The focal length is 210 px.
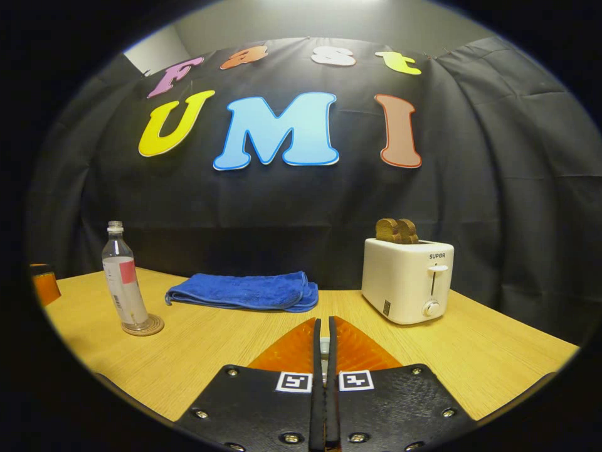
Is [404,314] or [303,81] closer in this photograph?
[404,314]

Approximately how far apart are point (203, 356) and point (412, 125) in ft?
2.698

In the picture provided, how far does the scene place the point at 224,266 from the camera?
533mm

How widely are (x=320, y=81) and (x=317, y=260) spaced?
653 mm

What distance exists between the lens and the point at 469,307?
291 mm

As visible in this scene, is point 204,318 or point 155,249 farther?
point 155,249

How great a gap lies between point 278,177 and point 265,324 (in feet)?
1.287

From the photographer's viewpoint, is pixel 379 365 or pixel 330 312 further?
pixel 330 312

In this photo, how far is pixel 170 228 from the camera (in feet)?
1.754

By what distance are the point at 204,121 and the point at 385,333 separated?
0.785 m

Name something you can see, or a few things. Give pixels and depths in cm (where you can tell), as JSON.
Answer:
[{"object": "folded blue towel", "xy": [243, 292], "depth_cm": 42.2}, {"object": "white toaster", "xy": [406, 279], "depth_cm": 27.8}, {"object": "table", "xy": [485, 358]}, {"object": "bottle", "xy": [122, 279]}, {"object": "lid", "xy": [325, 346]}]

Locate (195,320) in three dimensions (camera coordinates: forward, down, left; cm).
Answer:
(30.9, 20.1, 21.0)

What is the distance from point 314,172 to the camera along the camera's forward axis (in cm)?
50.6

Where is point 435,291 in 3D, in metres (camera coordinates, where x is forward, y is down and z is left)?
(0.264, 0.125, -0.222)

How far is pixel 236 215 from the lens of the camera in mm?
518

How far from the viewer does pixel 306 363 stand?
0.255ft

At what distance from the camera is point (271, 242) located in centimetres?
51.7

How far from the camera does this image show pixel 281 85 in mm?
511
